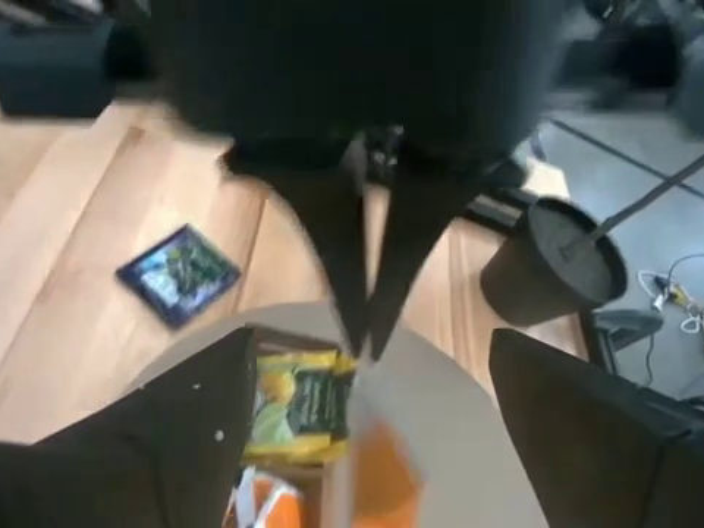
<question>Does the spot at (634, 150) lie beyond 5 feet of the camera? Reply YES or NO.</question>
<answer>YES</answer>
<question>Find the real distance, not the image one, between the spot at (282, 492) and the spot at (634, 150). [feet]</question>
<answer>About 11.6 feet</answer>
<question>distance camera the spot at (578, 154)
[feet]</question>
<answer>About 9.1 feet</answer>
<question>Please compare the spot at (379, 339) and the spot at (637, 188) and say which is nearer to the camera.</question>
<answer>The spot at (379, 339)</answer>
<question>Give me the direct distance from the spot at (348, 228) to the spot at (578, 154). [feet]</question>
<answer>About 9.9 feet</answer>
<question>Compute the depth of the spot at (660, 141) in camera coordinates. [feet]</question>
<answer>About 11.2 feet</answer>
<question>Which one is farther, camera-wise: the spot at (348, 228) or the spot at (282, 492)?</question>
<answer>The spot at (282, 492)</answer>
